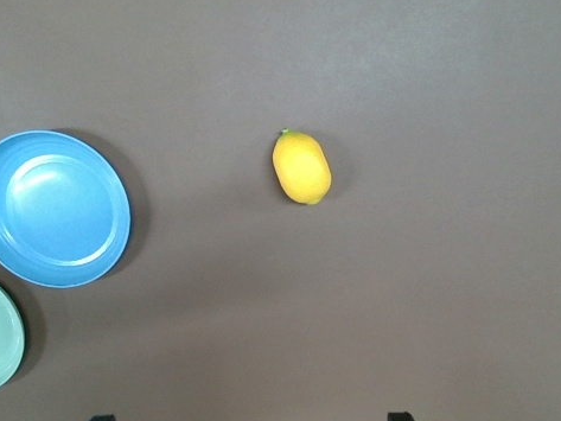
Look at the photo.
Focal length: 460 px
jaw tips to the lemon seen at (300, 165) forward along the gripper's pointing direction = 349 millimeters
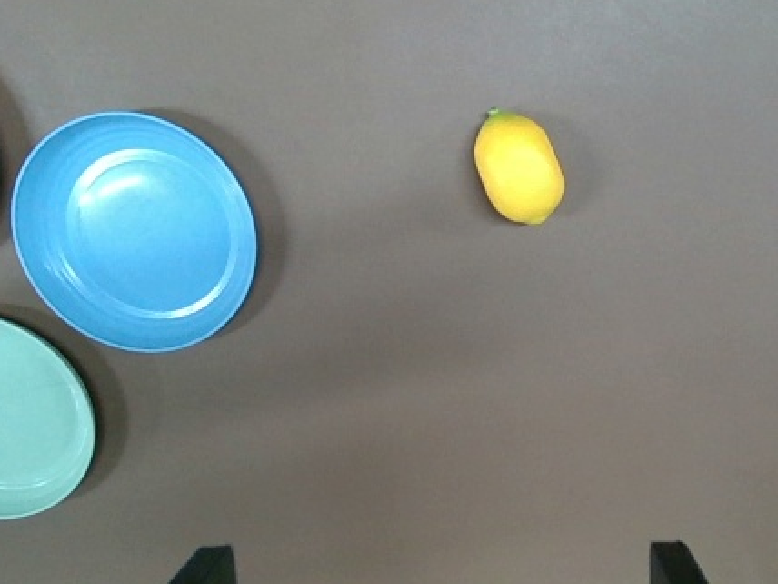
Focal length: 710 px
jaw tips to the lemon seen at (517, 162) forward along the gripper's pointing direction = 350 millimeters
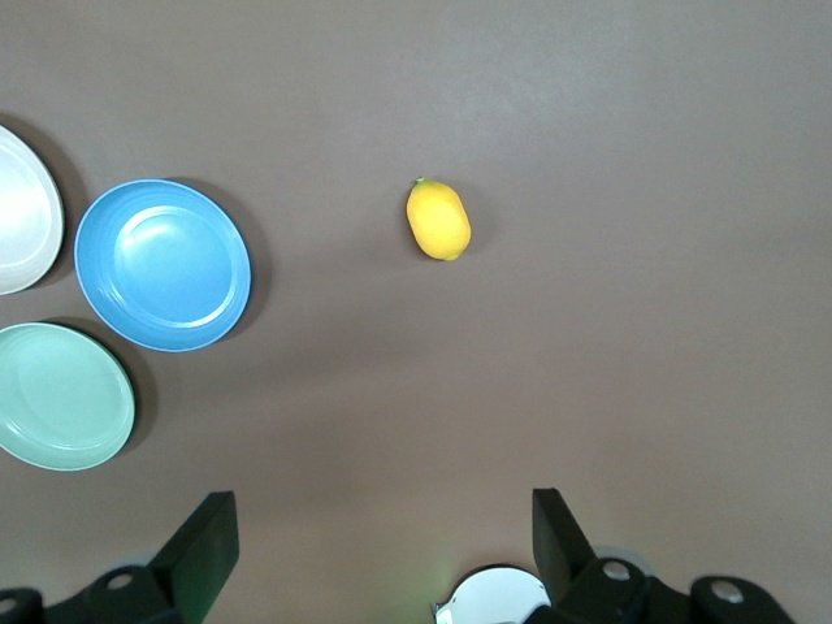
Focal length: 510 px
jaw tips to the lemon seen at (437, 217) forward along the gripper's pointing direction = 349 millimeters
